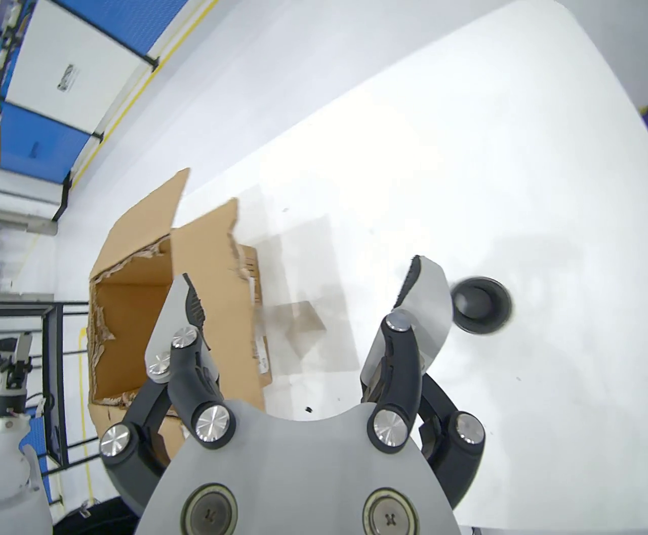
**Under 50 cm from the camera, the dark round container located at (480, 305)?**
yes

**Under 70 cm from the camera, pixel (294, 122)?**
no

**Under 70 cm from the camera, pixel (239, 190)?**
yes

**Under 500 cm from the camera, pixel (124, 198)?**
yes

